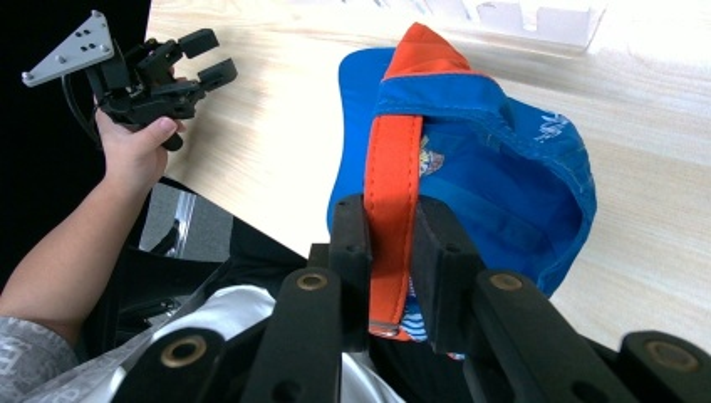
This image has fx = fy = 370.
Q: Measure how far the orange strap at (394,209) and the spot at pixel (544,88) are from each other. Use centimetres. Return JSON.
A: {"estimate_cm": 21.8}
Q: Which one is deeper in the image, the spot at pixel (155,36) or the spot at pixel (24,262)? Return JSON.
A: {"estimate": "spot at pixel (155,36)"}
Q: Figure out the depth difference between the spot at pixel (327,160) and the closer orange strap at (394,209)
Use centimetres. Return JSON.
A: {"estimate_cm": 26.2}
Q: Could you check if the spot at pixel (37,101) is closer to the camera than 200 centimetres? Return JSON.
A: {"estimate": true}
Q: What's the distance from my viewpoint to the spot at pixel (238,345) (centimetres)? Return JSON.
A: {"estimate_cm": 6.3}
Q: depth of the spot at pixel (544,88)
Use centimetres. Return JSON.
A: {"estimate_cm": 26.5}
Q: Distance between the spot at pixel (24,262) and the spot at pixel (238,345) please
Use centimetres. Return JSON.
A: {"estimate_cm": 52.7}
